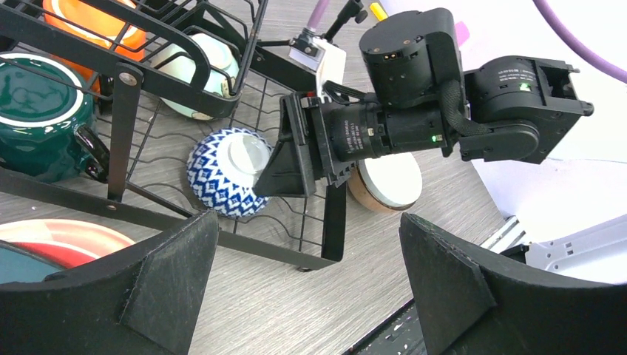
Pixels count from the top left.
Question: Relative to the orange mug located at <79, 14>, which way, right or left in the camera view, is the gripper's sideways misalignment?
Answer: right

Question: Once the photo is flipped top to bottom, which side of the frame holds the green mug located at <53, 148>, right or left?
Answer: left

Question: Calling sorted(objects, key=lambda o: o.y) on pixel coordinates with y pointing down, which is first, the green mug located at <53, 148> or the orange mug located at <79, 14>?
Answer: the orange mug

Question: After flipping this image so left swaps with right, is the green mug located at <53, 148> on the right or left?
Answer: right

